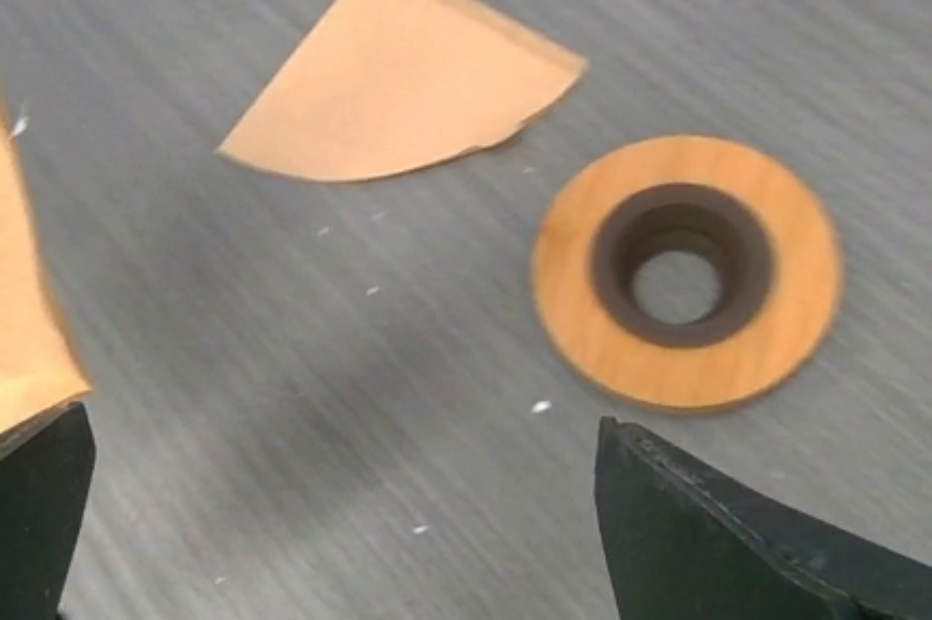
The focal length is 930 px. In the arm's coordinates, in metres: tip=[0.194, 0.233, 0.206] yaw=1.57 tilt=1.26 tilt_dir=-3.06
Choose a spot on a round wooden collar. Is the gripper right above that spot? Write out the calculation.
Round wooden collar: at (681, 194)
Spot straight below the gripper: (487, 575)
Gap right in the picture ≈ 0.078 m
Gap up in the picture ≈ 0.125 m
Picture right, in the arm's axes = (cos(yaw), sin(yaw)) = (cos(1.57), sin(1.57)) = (0.001, 1.000)
Picture up, in the arm's axes = (-sin(yaw), cos(yaw)) = (-1.000, 0.001)
Move = gap right · picture right + gap up · picture up = 0.078 · (0.001, 1.000) + 0.125 · (-1.000, 0.001) = (-0.125, 0.078) m
Target = tip + move = (0.194, 0.233) + (-0.125, 0.078) = (0.069, 0.311) m
Distance to move = √((-0.125)² + 0.078²) = 0.147 m
Lined up (within 0.02 m)? 0.147 ≥ 0.02, so no
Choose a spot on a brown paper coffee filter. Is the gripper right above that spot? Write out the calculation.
Brown paper coffee filter: at (415, 80)
Spot straight below the gripper: (487, 575)
Gap right in the picture ≈ -0.019 m
Gap up in the picture ≈ 0.203 m
Picture right, in the arm's axes = (cos(yaw), sin(yaw)) = (cos(1.57), sin(1.57)) = (0.001, 1.000)
Picture up, in the arm's axes = (-sin(yaw), cos(yaw)) = (-1.000, 0.001)
Move = gap right · picture right + gap up · picture up = -0.019 · (0.001, 1.000) + 0.203 · (-1.000, 0.001) = (-0.203, -0.019) m
Target = tip + move = (0.194, 0.233) + (-0.203, -0.019) = (-0.009, 0.214) m
Distance to move = √((-0.203)² + (-0.019)²) = 0.204 m
Lined up (within 0.02 m)? 0.204 ≥ 0.02, so no
